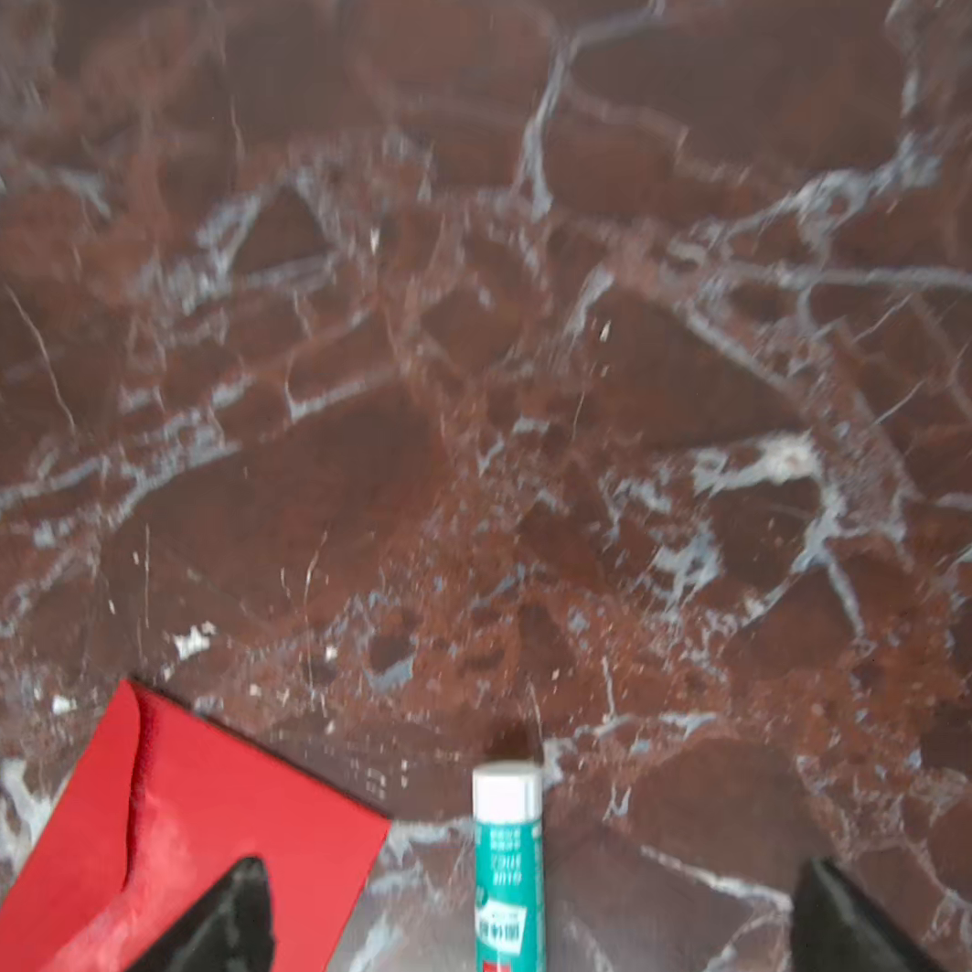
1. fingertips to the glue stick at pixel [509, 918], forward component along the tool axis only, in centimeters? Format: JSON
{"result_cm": 6.3}
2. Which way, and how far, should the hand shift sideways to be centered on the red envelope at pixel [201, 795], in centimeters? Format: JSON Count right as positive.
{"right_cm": -11.7}
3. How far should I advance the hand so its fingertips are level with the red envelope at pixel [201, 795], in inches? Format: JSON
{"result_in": 3.7}
